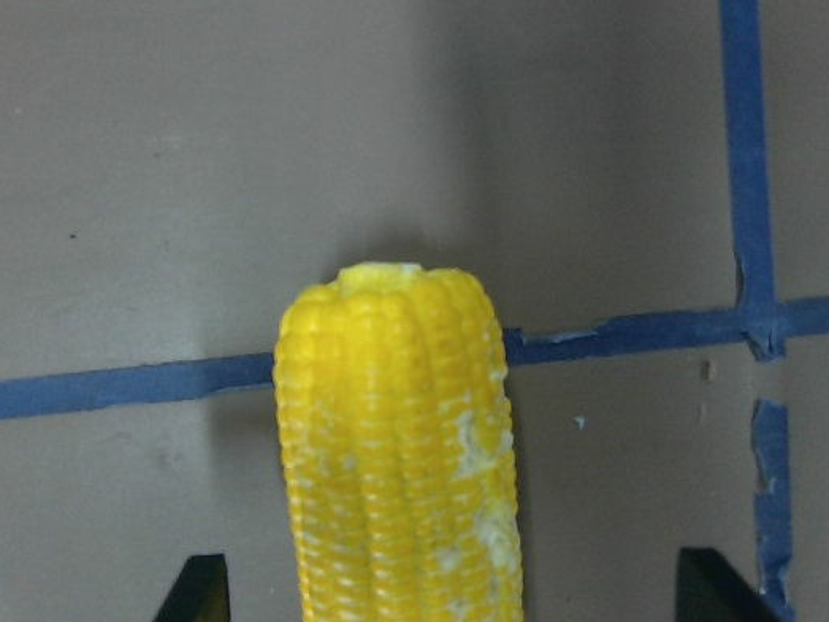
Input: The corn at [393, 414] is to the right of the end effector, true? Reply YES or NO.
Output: NO.
